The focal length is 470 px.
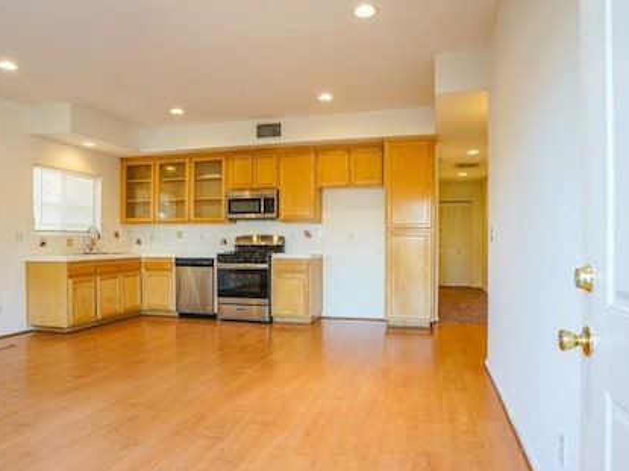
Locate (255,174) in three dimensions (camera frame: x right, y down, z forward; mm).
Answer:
(-789, -807, 6250)

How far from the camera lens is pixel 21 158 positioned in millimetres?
5322

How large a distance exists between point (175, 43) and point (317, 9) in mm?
1247

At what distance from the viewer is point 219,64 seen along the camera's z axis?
4.16 meters

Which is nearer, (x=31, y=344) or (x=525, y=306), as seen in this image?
(x=525, y=306)

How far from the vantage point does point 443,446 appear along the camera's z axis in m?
2.39

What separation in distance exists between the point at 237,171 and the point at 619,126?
5743mm

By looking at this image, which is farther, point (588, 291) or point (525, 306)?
point (525, 306)

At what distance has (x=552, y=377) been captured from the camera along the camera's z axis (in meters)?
1.83

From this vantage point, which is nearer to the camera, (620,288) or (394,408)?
(620,288)

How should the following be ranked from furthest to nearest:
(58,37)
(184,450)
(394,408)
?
(58,37)
(394,408)
(184,450)

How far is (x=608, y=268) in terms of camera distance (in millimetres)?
893

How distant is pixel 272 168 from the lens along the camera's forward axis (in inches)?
245

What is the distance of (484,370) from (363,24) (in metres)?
2.81

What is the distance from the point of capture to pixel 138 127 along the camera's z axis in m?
6.50

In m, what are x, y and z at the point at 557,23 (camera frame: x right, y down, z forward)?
(0.90, -0.79, 1.77)

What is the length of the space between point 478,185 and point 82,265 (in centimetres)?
825

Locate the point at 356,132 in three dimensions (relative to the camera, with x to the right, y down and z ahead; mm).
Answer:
(517, -1261, 5758)

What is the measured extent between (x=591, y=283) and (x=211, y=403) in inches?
101

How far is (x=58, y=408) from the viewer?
293cm

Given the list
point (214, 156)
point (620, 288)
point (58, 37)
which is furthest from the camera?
point (214, 156)

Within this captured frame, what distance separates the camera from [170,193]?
6.76m

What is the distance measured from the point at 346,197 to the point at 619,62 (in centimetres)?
543
